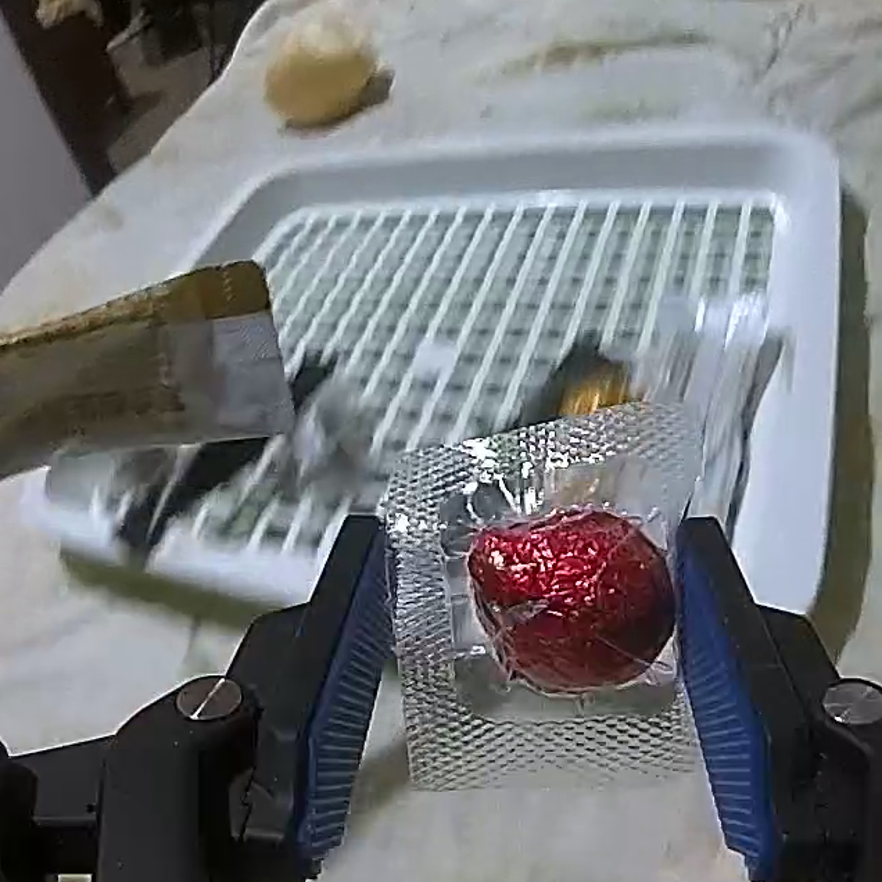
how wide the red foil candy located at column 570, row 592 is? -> 2.6 centimeters
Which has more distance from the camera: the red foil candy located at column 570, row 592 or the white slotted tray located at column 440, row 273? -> The white slotted tray
